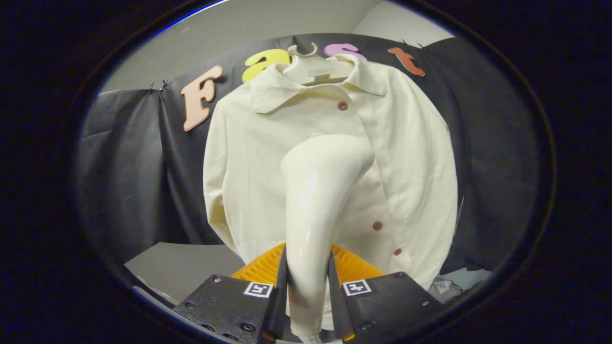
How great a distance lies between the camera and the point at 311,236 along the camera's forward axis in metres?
0.10

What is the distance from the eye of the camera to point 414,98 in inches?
7.51

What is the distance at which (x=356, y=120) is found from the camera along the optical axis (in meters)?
0.20

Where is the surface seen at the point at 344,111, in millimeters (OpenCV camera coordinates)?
(51, -112, 207)

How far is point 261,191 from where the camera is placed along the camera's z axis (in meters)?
0.21

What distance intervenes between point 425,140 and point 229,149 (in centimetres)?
31.3

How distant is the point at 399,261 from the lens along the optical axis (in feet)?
0.68

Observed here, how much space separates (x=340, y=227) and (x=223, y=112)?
294mm

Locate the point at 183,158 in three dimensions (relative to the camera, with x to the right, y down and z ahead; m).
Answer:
(-0.600, -0.108, 0.560)

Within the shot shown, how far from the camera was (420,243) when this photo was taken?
8.27 inches

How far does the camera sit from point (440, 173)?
19.4 centimetres

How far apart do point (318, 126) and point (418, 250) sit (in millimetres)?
308

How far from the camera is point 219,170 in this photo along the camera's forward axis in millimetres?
228

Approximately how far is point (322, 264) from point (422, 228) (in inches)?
8.55
